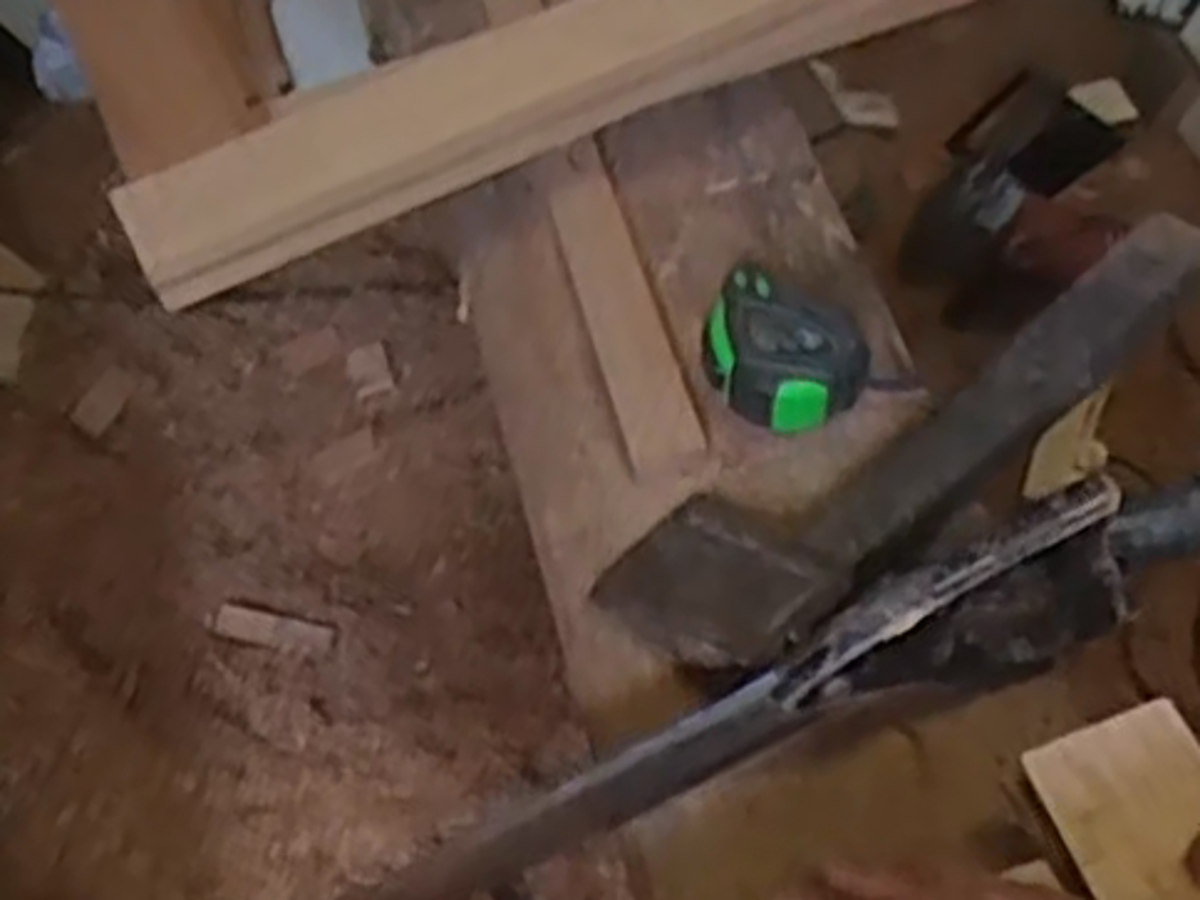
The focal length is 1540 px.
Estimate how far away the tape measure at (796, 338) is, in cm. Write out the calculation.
Edge pixels: (706, 313), (860, 396)
Actual span: about 8.4 cm
Span in pixels = sqrt((860 - 706)^2 + (396 - 313)^2) = 175 px
Depth = focal length * actual span / span in pixels = 1540 * 8.4 / 175 = 73.9 cm
